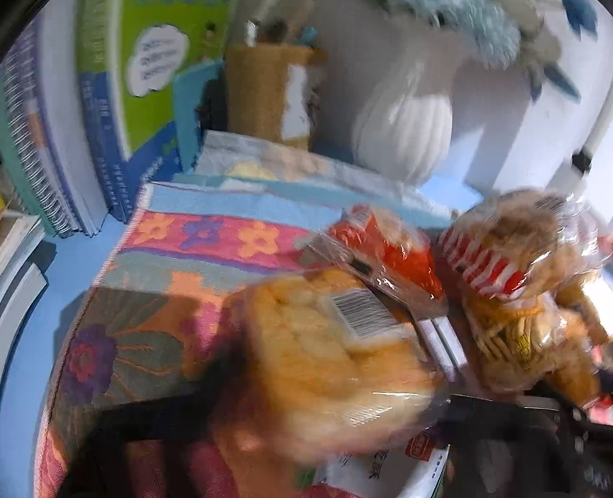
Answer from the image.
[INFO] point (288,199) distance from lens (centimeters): 18.1
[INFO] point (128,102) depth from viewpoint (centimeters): 11.4
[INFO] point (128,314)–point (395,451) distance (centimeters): 14.1
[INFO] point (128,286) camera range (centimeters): 12.0
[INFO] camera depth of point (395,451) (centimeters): 7.2
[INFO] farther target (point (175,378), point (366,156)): point (366,156)
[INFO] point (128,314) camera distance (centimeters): 10.9
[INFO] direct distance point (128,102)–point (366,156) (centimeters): 19.0
